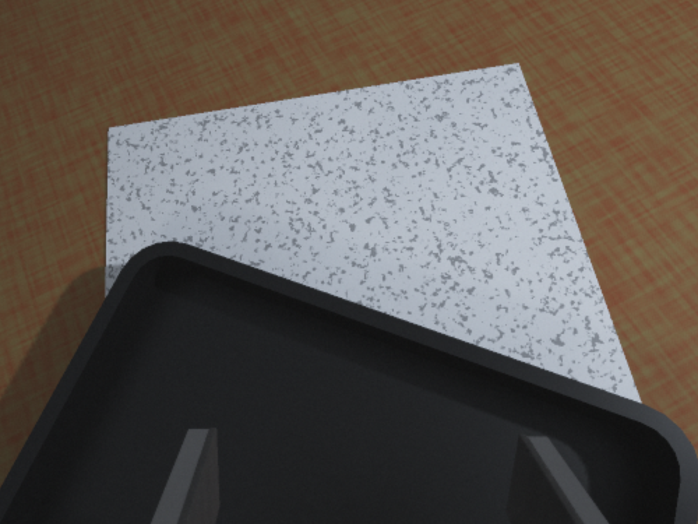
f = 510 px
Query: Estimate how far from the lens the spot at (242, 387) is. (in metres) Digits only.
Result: 0.218
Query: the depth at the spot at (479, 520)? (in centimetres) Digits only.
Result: 19.8
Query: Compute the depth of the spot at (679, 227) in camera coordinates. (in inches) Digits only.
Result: 9.8
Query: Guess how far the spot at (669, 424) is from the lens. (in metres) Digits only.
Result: 0.192
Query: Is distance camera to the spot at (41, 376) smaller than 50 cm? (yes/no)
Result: yes
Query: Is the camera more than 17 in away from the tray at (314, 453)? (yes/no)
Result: no
